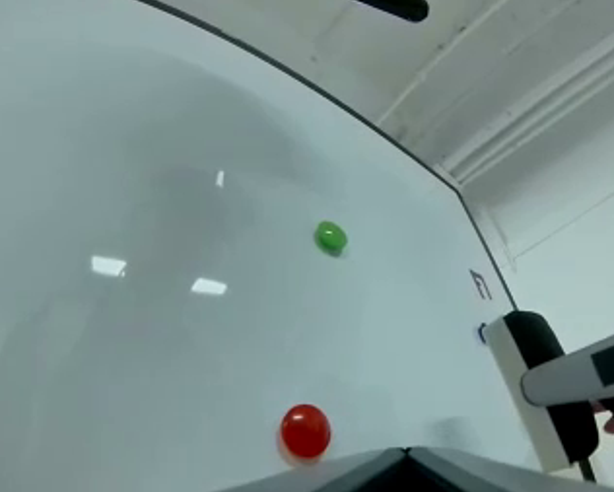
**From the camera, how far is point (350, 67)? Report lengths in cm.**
228.7 centimeters from the camera.

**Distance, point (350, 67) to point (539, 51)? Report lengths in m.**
About 1.528 meters.

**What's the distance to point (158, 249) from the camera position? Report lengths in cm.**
It's 17.3 centimeters away.

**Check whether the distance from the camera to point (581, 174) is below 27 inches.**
no

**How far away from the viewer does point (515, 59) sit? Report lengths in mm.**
Around 1794 millimeters.

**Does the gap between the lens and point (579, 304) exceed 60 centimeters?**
yes

